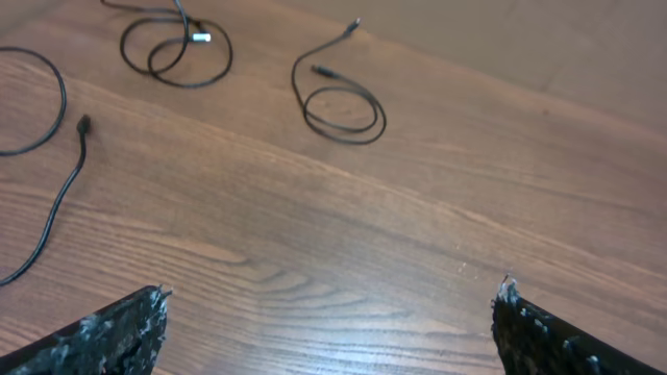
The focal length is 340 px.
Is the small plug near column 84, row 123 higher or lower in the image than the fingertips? higher
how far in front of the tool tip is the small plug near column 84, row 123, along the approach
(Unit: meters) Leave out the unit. 0.321
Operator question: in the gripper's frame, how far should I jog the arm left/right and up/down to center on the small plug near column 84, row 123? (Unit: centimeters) 29.7 to the left and 3.4 down
